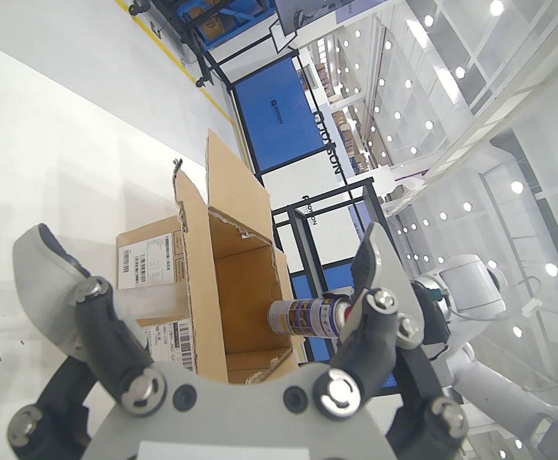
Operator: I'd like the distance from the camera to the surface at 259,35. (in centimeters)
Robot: 304.5 centimeters
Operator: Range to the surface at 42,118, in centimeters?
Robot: 28.6 centimeters
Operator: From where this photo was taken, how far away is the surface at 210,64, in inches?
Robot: 117.9 inches
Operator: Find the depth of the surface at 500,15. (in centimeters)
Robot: 366.1 centimeters
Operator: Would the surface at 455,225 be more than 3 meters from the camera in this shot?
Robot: yes
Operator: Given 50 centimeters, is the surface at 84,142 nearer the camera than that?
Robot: yes
